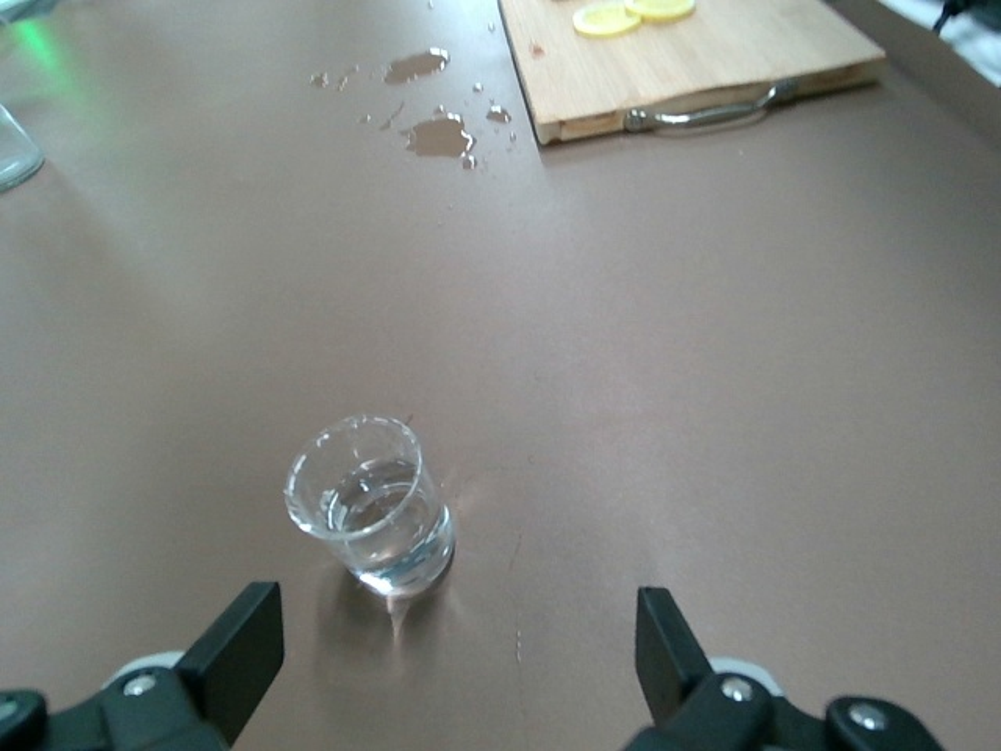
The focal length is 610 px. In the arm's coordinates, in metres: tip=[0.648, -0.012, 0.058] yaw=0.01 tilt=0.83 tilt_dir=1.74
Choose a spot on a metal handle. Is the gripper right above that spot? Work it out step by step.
Metal handle: pixel (637, 118)
Where the gripper would land: (504, 664)
Gap right in the picture ≈ 0.098 m
Gap up in the picture ≈ 0.341 m
Picture right, in the arm's axes = (cos(yaw), sin(yaw)) = (cos(0.01), sin(0.01)) = (1.000, 0.010)
Picture up, in the arm's axes = (-sin(yaw), cos(yaw)) = (-0.010, 1.000)
Move = gap right · picture right + gap up · picture up = 0.098 · (1.000, 0.010) + 0.341 · (-0.010, 1.000) = (0.095, 0.342) m
Goal = tip + move = (0.648, -0.012) + (0.095, 0.342) = (0.743, 0.330) m
Distance to move = √(0.095² + 0.342²) = 0.355 m
Lined up (within 0.02 m)? 0.355 ≥ 0.02, so no
